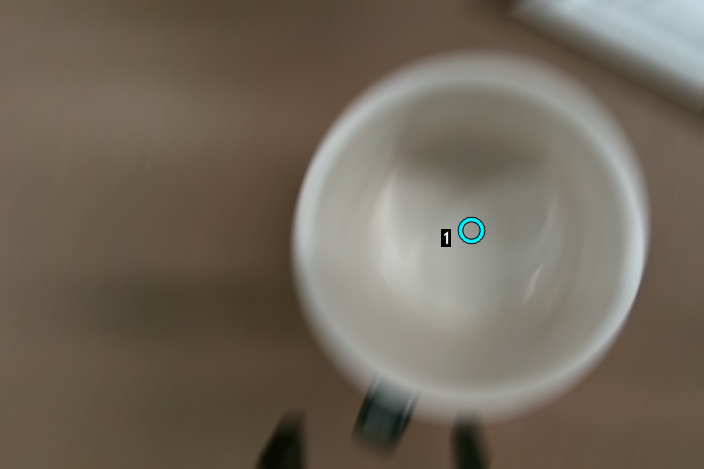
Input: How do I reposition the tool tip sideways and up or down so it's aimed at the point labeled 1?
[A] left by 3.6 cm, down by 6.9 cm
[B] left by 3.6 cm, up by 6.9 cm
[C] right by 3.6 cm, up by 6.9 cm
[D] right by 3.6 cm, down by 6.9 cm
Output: [C]
